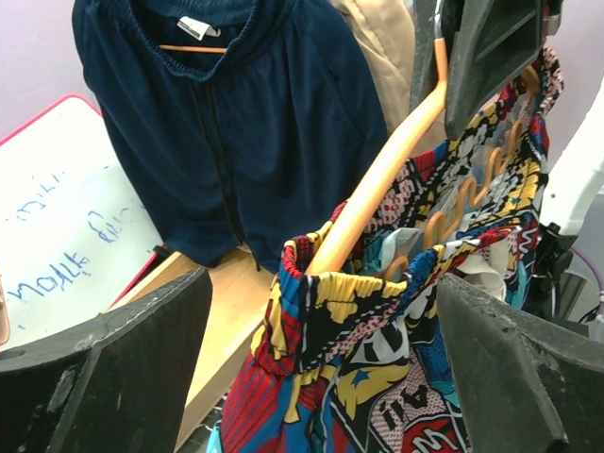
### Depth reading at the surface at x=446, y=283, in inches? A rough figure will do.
~5 inches

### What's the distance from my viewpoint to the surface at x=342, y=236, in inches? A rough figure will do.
~6 inches

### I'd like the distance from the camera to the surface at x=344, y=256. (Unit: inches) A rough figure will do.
~6 inches

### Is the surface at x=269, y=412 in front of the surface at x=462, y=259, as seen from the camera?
yes

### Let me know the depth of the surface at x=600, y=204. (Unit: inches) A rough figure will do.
~28 inches

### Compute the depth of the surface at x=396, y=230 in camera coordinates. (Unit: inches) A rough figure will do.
~9 inches

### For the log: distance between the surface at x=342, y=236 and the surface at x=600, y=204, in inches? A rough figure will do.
~30 inches

